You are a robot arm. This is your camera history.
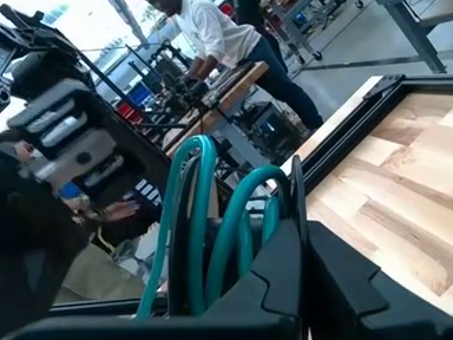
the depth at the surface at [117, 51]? Approximately 15.1 feet.
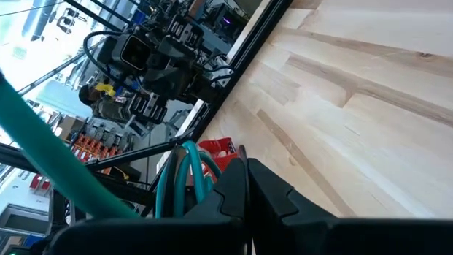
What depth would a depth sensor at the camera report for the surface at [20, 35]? Approximately 11.9 feet.
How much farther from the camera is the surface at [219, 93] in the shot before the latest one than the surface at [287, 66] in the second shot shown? 6.1 feet.
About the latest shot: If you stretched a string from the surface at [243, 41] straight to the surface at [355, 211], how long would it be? Approximately 1.7 feet.
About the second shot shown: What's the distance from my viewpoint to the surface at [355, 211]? Approximately 0.7 feet.
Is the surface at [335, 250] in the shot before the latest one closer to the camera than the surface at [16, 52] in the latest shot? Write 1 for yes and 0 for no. 1
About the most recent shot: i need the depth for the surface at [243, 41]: Approximately 2.0 feet.
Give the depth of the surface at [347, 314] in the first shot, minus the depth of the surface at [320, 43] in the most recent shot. -1.0 feet.
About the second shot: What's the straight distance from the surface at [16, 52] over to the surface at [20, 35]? Approximately 0.9 feet.
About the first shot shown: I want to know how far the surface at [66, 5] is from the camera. Approximately 14.2 feet.
